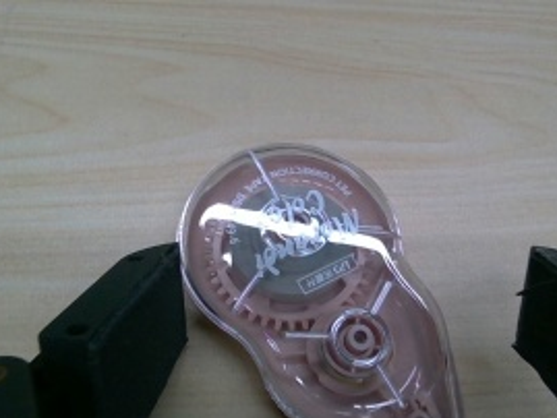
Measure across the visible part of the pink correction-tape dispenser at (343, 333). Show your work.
True size ≈ 4.4 cm
Edge pixels: (261, 374), (429, 292)
Size in pixels = √((429 − 261)² + (374 − 292)²) = 187 px
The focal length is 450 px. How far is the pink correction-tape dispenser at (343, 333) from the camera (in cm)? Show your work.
Depth = focal length × true size / size in pixels = 450 × 4.4 / 187 = 10.6 cm
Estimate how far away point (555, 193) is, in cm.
13.5
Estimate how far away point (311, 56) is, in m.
0.151
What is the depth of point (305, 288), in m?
0.104
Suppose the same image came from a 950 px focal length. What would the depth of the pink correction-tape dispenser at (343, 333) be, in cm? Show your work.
Depth = focal length × true size / size in pixels = 950 × 4.4 / 187 = 22.4 cm
